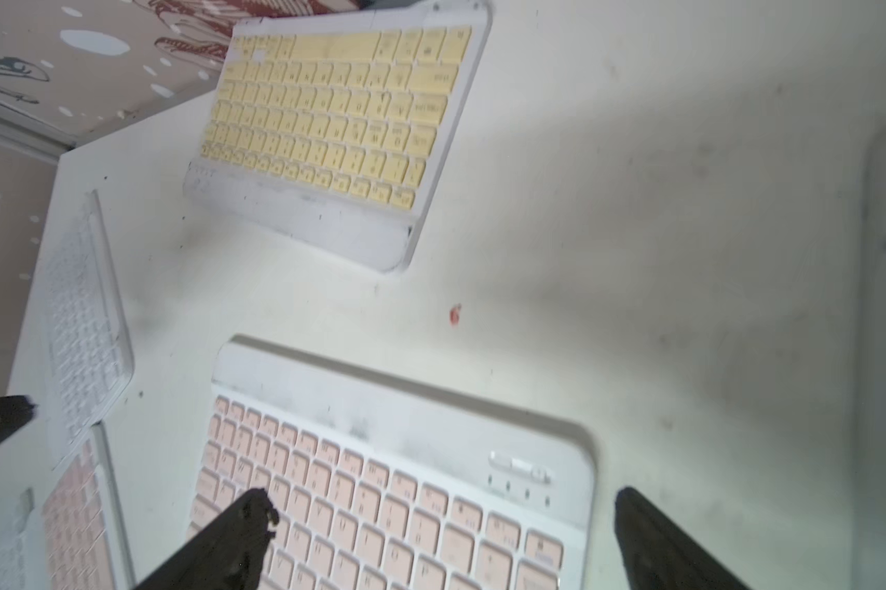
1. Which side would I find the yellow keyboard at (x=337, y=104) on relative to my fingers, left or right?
left
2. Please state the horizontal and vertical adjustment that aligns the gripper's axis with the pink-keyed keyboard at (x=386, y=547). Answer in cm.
left by 2.8, down by 9.0
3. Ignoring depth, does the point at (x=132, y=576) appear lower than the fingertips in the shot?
yes
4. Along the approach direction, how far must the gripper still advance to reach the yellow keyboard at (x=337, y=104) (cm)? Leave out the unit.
20.6
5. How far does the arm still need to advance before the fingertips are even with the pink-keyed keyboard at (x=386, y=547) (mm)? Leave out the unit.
43
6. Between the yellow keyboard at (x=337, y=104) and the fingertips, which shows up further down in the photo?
the fingertips
